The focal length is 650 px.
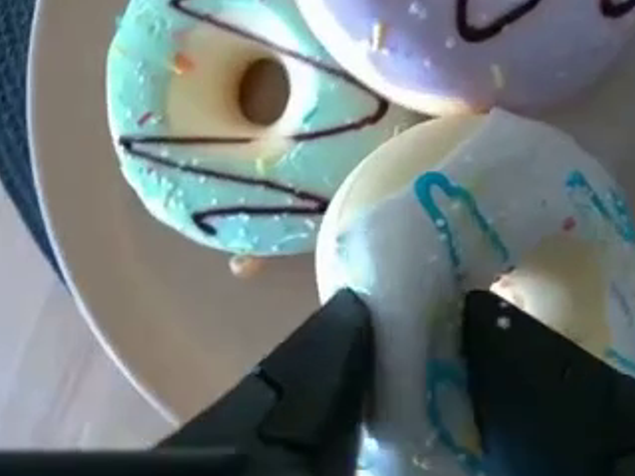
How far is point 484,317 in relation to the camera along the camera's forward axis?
94 millimetres

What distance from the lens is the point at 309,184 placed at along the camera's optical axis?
0.142m

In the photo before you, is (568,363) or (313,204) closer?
(568,363)

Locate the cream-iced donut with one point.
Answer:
[514, 279]

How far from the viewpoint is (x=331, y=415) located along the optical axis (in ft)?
0.217

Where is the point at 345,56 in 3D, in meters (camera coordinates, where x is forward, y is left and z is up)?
(0.119, -0.005, 0.034)

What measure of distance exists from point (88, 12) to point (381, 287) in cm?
13.1

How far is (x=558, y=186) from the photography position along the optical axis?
11.1 centimetres

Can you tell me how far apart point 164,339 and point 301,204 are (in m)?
0.064

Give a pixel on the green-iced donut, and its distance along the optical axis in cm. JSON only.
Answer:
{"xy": [235, 100], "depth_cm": 15.2}

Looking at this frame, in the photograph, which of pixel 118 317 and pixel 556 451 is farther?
pixel 118 317

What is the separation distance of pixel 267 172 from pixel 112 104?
0.044 m

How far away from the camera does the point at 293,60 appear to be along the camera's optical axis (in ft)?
0.459

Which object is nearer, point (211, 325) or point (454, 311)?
point (454, 311)

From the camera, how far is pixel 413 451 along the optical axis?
0.096 m

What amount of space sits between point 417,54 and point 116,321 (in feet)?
0.373

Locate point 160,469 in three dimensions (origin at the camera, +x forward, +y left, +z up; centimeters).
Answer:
(3.6, 0.8, -1.2)

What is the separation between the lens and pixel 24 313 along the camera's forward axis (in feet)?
0.738

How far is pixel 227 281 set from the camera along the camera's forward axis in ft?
0.608
